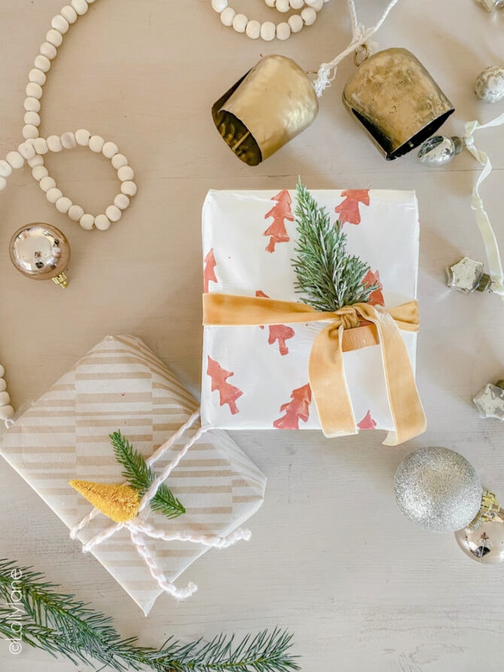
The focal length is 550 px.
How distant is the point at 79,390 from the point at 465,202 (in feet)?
1.98

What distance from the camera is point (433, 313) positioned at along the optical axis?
80cm

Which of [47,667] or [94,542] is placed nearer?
[94,542]

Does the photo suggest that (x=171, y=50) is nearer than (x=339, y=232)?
No

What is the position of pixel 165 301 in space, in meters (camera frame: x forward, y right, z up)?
(0.81, -0.13, 0.05)

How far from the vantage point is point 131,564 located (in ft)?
2.30

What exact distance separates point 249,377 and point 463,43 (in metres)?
0.59

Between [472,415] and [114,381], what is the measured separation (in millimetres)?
508

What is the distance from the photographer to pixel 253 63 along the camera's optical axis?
81 centimetres

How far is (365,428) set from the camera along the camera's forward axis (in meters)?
0.68

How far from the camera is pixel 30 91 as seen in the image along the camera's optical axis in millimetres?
797

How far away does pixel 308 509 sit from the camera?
2.63 ft

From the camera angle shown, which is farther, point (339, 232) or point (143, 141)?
point (143, 141)

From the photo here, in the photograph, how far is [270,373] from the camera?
0.67 meters

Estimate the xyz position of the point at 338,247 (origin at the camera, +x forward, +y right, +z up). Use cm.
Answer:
(55, 9, 9)

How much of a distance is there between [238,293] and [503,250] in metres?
0.42

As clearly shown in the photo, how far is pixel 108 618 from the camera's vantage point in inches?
31.3

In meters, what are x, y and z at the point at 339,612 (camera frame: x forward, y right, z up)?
(0.80, 0.13, -0.40)

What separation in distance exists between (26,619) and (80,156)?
665mm

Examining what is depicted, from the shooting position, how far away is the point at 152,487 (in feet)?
2.21

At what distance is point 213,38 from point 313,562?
78cm
